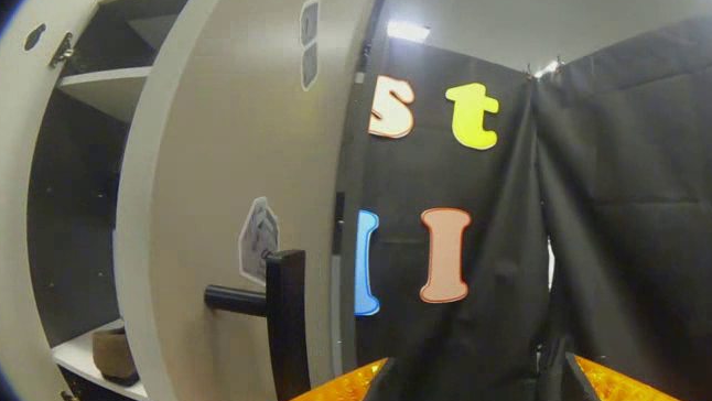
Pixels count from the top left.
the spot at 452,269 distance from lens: 104.0 cm
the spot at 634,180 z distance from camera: 71.1 cm
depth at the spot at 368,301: 95.6 cm
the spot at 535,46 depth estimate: 126.4 cm
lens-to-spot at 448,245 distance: 104.8 cm
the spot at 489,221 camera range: 109.5 cm
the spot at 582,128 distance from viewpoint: 93.7 cm
